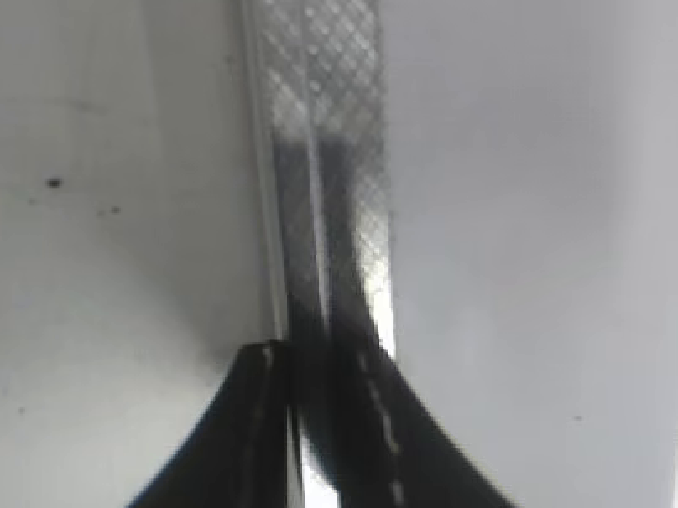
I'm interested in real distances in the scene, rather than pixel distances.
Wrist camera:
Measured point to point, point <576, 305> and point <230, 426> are 5.8 centimetres apart.
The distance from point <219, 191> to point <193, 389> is 3.0 centimetres.
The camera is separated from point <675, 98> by 11.7 centimetres.
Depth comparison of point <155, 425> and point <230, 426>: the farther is point <155, 425>.
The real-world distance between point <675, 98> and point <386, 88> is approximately 4.2 centimetres.
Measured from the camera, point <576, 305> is 12.6 centimetres away.
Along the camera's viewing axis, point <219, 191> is 11.3 centimetres out.
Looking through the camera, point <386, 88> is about 10.6 centimetres away.
